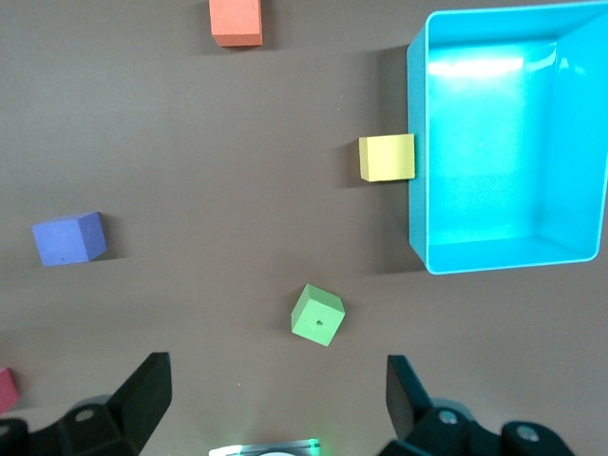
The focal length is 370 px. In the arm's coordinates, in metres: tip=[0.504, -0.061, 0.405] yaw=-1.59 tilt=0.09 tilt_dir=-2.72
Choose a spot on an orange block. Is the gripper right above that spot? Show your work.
Orange block: pixel (235, 18)
Spot straight below the gripper: (286, 215)
Error right in the picture ≈ -0.056 m
Error up in the picture ≈ 0.256 m
Picture right, in the arm's axes = (cos(yaw), sin(yaw)) = (cos(-1.59), sin(-1.59)) = (-0.019, -1.000)
Picture up, in the arm's axes = (-sin(yaw), cos(yaw)) = (1.000, -0.019)
Move = error right × picture right + error up × picture up = -0.056 × (-0.019, -1.000) + 0.256 × (1.000, -0.019) = (0.257, 0.051) m
New position = tip + move = (0.504, -0.061) + (0.257, 0.051) = (0.761, -0.010) m
Length of the move = √(0.257² + 0.051²) = 0.262 m
Lined up (within 0.02 m)? 0.262 ≥ 0.02, so no
